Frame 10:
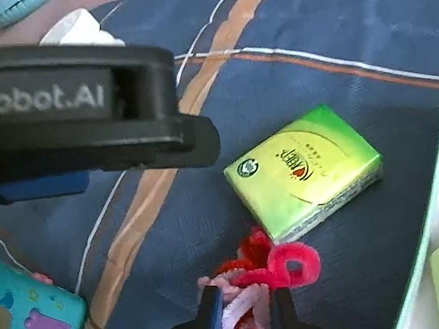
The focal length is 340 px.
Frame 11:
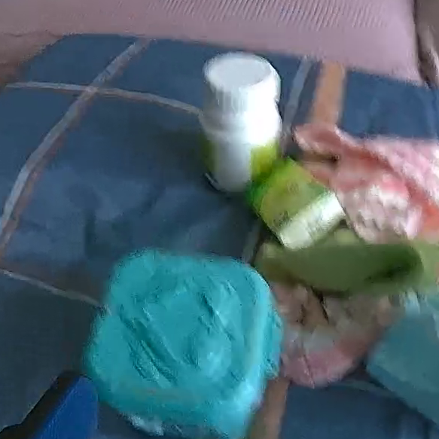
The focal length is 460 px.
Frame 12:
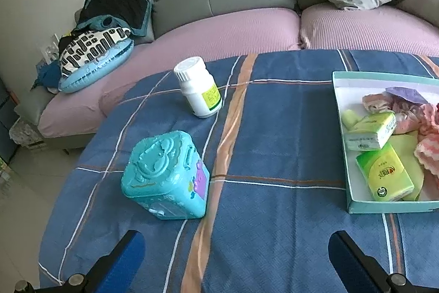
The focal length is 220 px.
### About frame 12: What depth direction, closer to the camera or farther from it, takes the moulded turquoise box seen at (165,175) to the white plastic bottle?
farther

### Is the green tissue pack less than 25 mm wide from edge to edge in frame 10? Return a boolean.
false

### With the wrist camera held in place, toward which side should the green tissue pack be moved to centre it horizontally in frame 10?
left

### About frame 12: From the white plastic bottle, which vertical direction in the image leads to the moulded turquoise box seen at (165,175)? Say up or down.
down

